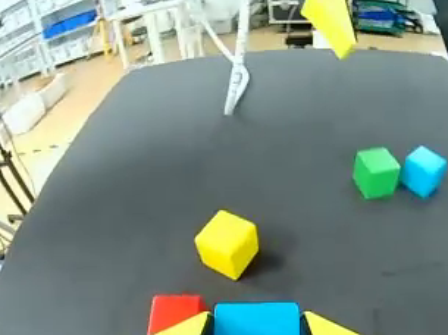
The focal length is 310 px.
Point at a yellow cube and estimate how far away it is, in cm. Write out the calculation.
Pixel: (226, 243)
Endpoints: (205, 227), (250, 259)
Apparent span = sqrt((250 - 205)^2 + (259 - 227)^2) = 55 px
Physical span ≈ 3.8 cm
Depth = focal length * physical span / apparent span = 310 * 3.8 / 55 = 21.4 cm
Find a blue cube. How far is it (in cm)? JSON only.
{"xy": [423, 169], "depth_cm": 24.2}
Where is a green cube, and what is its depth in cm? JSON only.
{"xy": [373, 166], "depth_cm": 24.5}
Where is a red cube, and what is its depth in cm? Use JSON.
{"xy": [168, 309], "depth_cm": 16.4}
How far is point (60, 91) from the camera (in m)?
2.57
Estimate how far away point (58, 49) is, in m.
3.40
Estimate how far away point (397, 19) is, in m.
3.25
